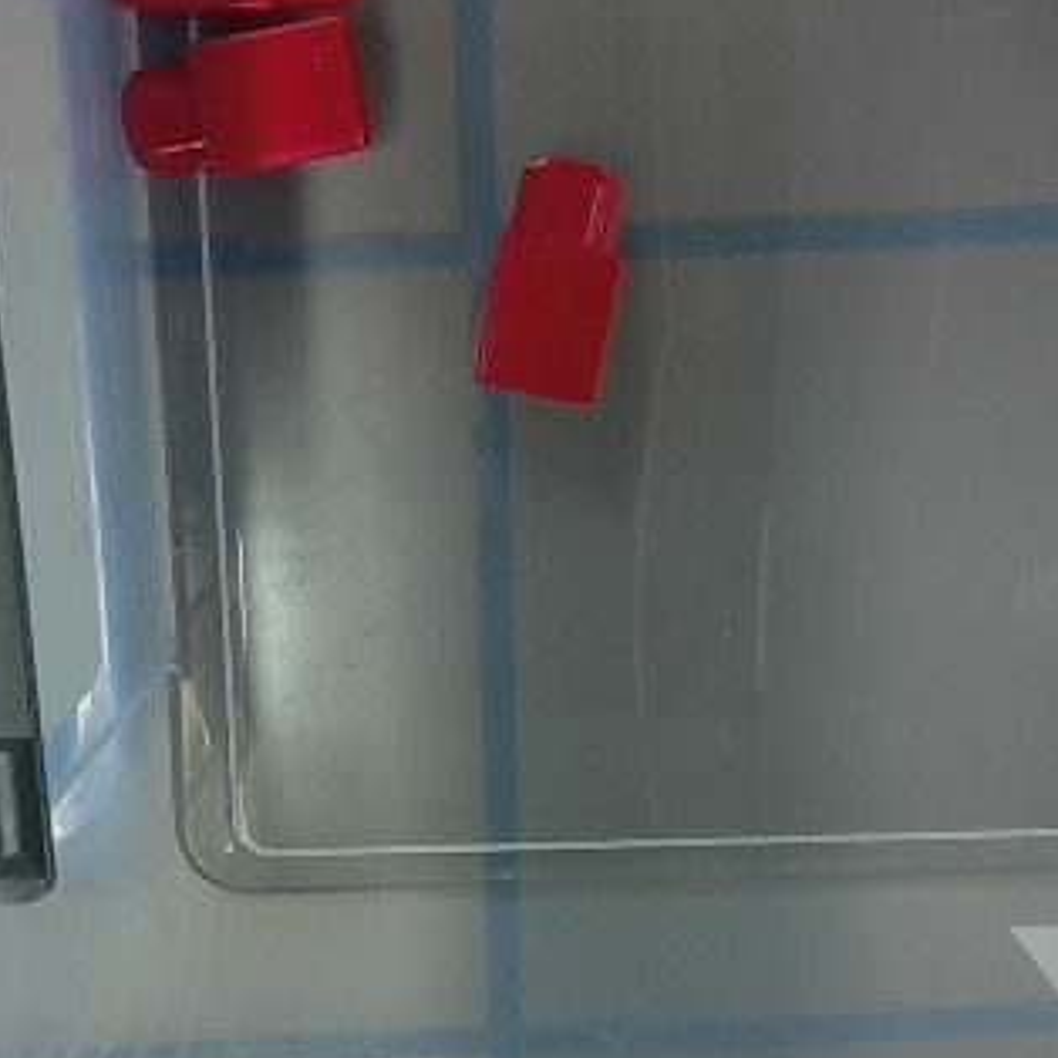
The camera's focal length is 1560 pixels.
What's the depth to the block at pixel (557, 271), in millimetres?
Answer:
374 mm.
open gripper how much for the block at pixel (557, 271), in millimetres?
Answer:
32 mm.
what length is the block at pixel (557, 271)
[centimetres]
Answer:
5.8 cm.
